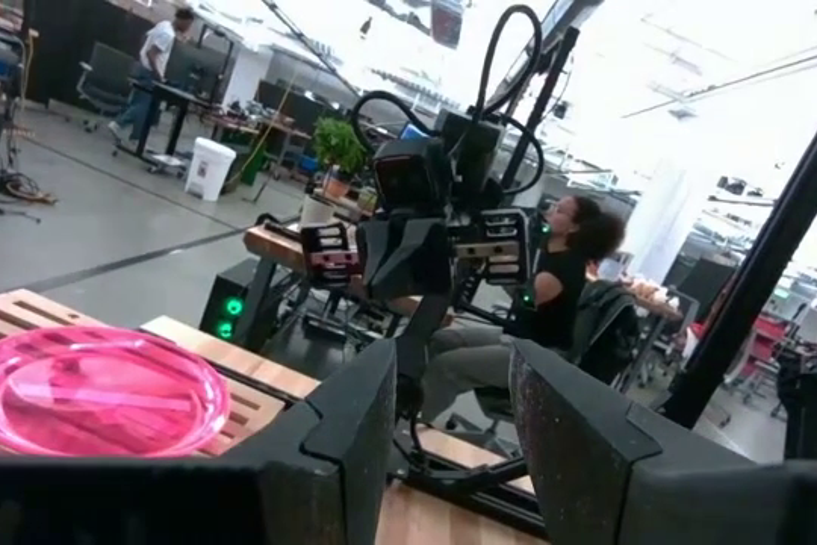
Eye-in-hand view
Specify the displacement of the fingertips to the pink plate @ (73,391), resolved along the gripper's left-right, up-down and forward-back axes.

24.1 centimeters left / 12.9 centimeters down / 18.3 centimeters forward.

